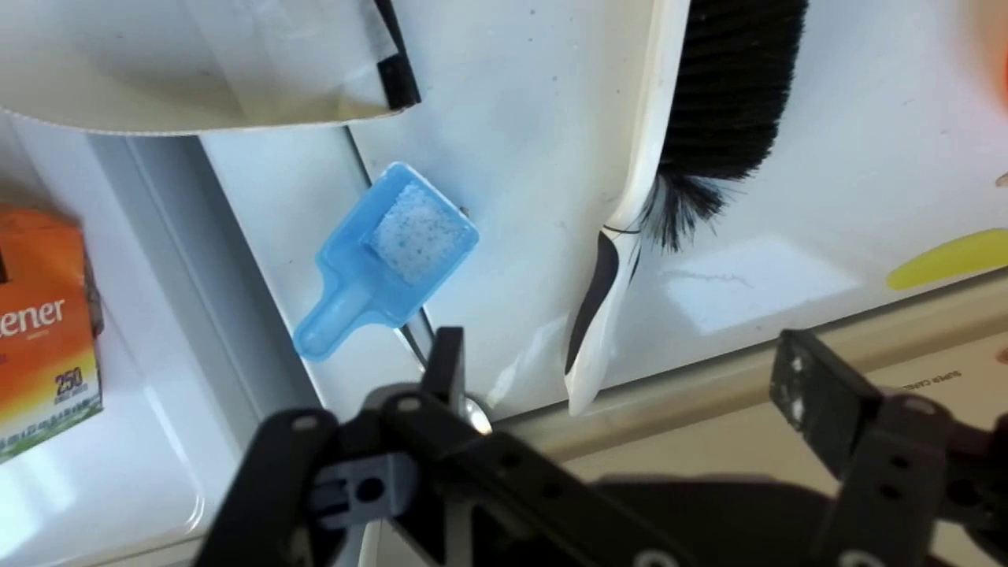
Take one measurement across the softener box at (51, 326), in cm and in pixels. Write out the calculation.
Actual size ≈ 13.3 cm
Edge pixels: (51, 211), (51, 437)
Size in pixels = 437 - 211 = 226 px
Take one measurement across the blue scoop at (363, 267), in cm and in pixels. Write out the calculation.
Actual size ≈ 6.2 cm
Edge pixels: (329, 237), (414, 314)
Size in pixels = sqrt((414 - 329)^2 + (314 - 237)^2) = 115 px
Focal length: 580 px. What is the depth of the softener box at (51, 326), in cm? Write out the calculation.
Depth = focal length * actual size / size in pixels = 580 * 13.3 / 226 = 34.1 cm
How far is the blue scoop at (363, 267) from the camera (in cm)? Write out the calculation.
Depth = focal length * actual size / size in pixels = 580 * 6.2 / 115 = 31.3 cm
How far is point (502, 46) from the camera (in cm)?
32.3
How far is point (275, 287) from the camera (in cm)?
36.3
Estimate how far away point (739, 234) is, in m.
0.349
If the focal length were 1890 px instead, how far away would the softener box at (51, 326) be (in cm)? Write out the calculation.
Depth = focal length * actual size / size in pixels = 1890 * 13.3 / 226 = 111.2 cm
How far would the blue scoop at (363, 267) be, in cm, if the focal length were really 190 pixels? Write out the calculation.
Depth = focal length * actual size / size in pixels = 190 * 6.2 / 115 = 10.2 cm
